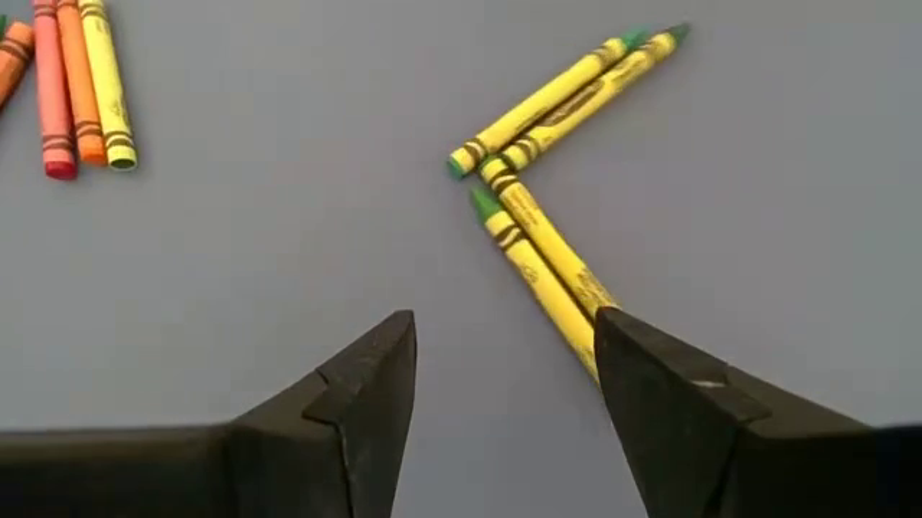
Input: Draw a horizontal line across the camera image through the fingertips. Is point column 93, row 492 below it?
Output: Yes.
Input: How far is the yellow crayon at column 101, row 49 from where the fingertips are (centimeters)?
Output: The fingertips are 18.9 centimeters from the yellow crayon at column 101, row 49.
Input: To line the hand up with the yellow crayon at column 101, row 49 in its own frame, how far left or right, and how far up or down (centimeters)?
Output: To center the yellow crayon at column 101, row 49 on the tool axis, the gripper moves 14.8 centimeters left and 6.7 centimeters up.
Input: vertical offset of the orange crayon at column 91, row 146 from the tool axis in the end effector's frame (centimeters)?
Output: In gripper coordinates, the vertical correction needed to align with the orange crayon at column 91, row 146 is 3.4 centimeters up.
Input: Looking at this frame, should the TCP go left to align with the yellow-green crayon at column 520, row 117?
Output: no
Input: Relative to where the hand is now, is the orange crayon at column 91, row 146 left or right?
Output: It's left for the orange crayon at column 91, row 146.
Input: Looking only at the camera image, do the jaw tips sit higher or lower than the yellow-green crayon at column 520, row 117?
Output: In the camera image, the jaw tips appear lower than the yellow-green crayon at column 520, row 117.
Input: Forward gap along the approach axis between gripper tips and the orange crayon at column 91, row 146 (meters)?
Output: Approximately 0.074 meters.
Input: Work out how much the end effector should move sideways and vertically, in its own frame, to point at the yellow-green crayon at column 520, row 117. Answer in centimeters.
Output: In the gripper frame, pointing the fingers straight at the yellow-green crayon at column 520, row 117 calls for a shift of 1.0 centimeters right and 4.3 centimeters up.
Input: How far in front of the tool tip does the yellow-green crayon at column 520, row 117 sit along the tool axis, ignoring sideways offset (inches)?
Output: Close to 3.0 inches.
